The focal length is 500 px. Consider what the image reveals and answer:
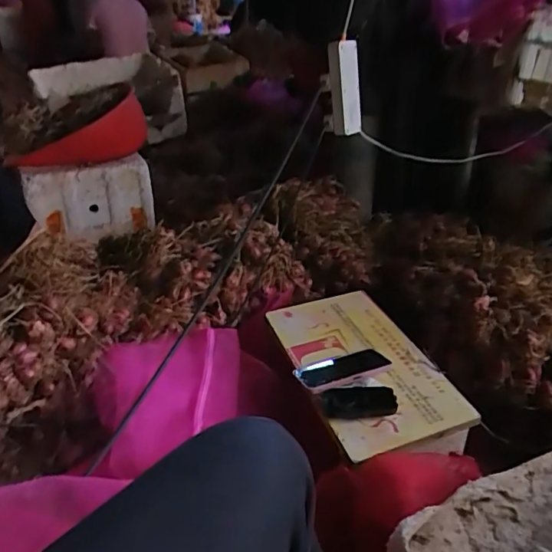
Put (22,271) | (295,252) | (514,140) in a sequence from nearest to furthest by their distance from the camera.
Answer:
(22,271) < (295,252) < (514,140)

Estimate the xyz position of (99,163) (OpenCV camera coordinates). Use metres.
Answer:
(-0.583, -0.371, 1.644)

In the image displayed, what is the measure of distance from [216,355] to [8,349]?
39.3 cm

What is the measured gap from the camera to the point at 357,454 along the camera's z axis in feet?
2.522

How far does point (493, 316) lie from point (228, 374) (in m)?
0.523

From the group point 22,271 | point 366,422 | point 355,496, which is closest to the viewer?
point 355,496

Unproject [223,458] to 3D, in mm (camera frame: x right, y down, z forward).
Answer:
(-40, 140, 380)

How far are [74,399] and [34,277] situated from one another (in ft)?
0.925

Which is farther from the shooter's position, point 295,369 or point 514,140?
point 514,140

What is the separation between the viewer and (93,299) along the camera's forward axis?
3.456 feet

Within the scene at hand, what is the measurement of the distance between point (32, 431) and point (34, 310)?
0.235m

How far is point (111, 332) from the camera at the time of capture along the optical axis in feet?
3.536

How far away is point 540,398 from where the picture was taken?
3.003 feet

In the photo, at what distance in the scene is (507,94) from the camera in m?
1.337

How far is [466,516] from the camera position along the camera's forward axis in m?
0.539

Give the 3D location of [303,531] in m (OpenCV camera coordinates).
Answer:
(0.022, 0.198, 0.387)

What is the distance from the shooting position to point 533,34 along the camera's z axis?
1.276 meters

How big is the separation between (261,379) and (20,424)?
0.456 m

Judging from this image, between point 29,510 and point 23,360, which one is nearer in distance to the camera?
point 29,510

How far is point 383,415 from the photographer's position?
0.816 m

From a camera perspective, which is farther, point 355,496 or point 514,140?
point 514,140

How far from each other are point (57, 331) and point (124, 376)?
0.651 ft

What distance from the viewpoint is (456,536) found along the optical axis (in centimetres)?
52.0
